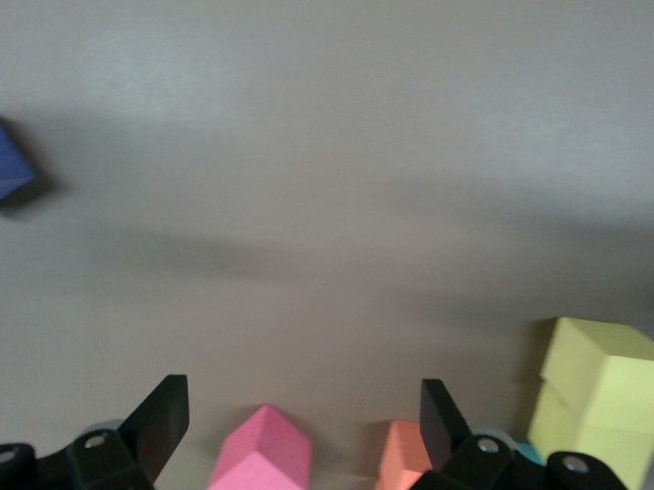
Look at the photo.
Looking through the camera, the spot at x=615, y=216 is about 31.3 centimeters away.
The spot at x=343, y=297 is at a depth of 34.0 centimeters.
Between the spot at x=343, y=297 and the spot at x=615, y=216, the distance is 22.8 centimeters.
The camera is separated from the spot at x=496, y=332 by 34.4 centimeters.
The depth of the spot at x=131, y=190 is 32.3 centimeters.
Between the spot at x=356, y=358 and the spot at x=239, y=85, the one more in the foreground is the spot at x=239, y=85.
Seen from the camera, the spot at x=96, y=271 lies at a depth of 34.3 centimeters.
